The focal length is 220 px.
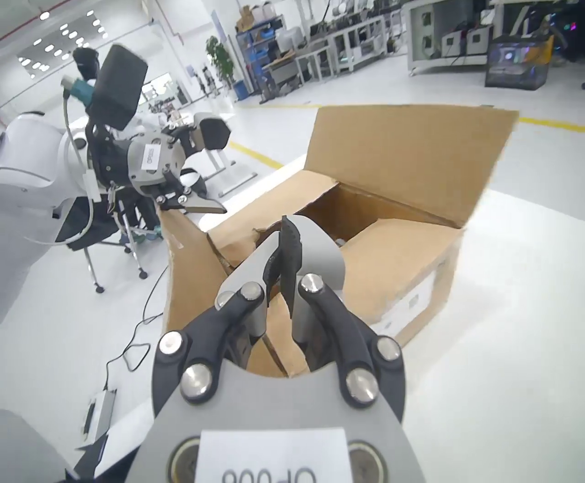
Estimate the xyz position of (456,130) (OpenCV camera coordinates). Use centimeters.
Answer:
(19.6, -11.7, 23.4)

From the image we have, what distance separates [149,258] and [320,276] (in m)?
2.21

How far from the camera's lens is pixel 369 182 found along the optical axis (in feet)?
1.10

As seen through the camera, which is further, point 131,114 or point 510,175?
point 510,175

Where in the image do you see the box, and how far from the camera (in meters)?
[274,210], 0.364 meters

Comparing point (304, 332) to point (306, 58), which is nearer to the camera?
point (304, 332)

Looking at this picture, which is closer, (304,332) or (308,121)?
(304,332)

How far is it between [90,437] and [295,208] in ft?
4.67

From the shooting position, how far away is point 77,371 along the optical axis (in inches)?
50.67

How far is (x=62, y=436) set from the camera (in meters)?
1.00

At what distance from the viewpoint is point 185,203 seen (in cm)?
25.2

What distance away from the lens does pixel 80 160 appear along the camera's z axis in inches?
8.89

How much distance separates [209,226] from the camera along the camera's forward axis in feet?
2.48

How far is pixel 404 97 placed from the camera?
2.43m

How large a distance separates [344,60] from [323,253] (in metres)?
5.29

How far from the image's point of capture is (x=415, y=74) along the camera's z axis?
285.1 centimetres

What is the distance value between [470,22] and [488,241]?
3.60m

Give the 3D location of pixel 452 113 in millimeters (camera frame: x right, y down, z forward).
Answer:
(194, -139, 237)
